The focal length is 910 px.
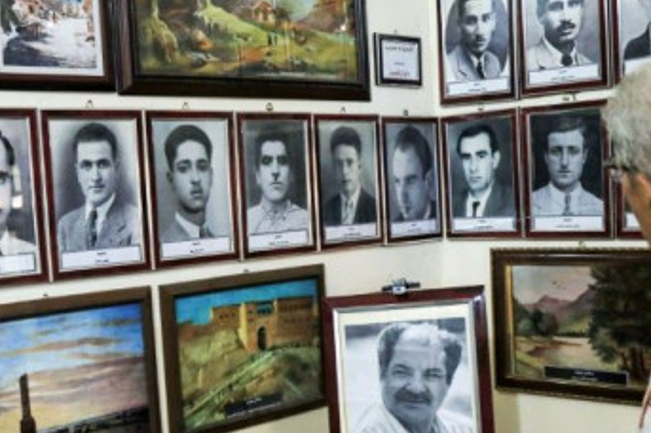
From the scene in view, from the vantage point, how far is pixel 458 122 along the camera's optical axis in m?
3.07

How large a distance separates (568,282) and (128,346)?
1.37 meters

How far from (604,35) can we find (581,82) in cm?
14

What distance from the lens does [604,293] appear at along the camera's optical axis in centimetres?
274

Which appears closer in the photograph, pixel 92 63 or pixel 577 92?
pixel 92 63

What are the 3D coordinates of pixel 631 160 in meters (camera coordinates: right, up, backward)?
(0.45, 0.08, -1.38)

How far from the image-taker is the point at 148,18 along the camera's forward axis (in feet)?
7.60

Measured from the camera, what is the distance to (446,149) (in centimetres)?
310

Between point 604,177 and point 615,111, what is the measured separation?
4.57ft

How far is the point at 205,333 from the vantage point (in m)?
2.40

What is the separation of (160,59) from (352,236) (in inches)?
32.9

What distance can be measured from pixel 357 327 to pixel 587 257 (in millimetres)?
770

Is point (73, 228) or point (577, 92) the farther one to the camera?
point (577, 92)

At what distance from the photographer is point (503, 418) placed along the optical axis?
3.02m

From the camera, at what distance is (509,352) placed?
9.77ft

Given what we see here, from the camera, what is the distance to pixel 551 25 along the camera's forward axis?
284 cm

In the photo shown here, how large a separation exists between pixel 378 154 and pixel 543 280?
0.65 m

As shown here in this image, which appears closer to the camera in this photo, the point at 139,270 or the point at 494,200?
the point at 139,270

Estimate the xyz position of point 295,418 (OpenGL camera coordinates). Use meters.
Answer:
(-0.09, -0.60, -2.66)

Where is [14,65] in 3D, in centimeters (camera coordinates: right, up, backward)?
(-70, 33, -205)

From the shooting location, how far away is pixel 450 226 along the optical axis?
10.2ft
